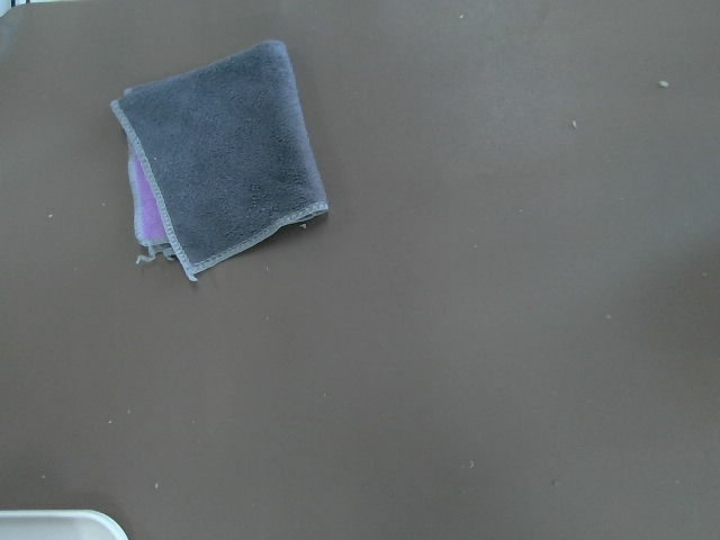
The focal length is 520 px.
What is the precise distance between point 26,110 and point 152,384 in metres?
0.224

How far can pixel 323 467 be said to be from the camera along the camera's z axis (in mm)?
325

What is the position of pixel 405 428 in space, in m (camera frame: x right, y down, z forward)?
(0.027, 0.098, 0.319)

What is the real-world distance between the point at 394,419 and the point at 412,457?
25 mm

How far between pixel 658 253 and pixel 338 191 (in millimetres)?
197

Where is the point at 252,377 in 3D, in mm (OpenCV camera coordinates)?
(-71, 71, 337)

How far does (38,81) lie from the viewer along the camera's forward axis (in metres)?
0.383

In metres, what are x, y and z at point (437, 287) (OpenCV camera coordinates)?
(0.047, 0.012, 0.323)

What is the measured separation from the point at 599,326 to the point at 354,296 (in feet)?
0.482

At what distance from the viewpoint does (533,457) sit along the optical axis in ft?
1.002

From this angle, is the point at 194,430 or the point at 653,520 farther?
the point at 194,430

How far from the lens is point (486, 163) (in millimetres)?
325

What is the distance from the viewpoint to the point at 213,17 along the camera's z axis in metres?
0.364

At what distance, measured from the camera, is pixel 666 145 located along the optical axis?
1.012 feet

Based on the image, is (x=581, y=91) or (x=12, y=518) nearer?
(x=581, y=91)

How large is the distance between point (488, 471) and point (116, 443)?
24.3cm

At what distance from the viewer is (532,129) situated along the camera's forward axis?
32.2cm

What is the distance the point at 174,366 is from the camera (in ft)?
1.137

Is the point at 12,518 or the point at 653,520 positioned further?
the point at 12,518

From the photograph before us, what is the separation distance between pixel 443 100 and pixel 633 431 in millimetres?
229

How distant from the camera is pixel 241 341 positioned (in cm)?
34.1
